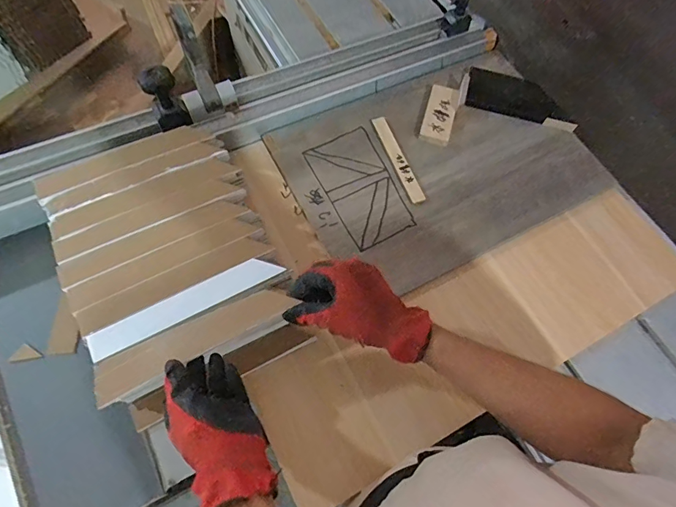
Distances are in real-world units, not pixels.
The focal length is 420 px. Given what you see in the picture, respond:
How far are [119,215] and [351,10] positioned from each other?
2.143 ft

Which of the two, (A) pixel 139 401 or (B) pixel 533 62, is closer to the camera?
(A) pixel 139 401

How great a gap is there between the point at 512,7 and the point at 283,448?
111.2 cm

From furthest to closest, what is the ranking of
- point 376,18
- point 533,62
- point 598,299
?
1. point 533,62
2. point 376,18
3. point 598,299

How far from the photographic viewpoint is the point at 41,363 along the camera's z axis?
2.001 feet

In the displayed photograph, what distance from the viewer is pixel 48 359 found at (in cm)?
61.2

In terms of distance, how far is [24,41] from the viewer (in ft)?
5.320

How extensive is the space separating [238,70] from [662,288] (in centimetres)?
151.7

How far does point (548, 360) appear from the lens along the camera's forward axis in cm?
58.9

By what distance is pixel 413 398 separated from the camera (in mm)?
562

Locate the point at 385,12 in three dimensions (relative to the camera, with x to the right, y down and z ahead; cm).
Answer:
(10.5, -52.5, 91.1)

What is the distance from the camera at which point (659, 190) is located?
1023mm

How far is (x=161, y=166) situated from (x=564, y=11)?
0.968 meters

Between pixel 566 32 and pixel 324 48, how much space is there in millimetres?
573

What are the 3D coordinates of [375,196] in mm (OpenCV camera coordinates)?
(62, -93, 682)

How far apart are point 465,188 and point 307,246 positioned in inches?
10.82

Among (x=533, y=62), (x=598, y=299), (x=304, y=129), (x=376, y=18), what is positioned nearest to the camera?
(x=598, y=299)

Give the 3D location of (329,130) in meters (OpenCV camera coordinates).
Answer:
(-0.014, -0.214, 0.729)

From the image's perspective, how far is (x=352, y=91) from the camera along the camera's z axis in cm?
74.4

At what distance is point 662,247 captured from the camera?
67.4cm

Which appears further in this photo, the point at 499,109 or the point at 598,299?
the point at 499,109

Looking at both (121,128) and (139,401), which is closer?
(139,401)

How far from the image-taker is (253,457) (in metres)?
0.390
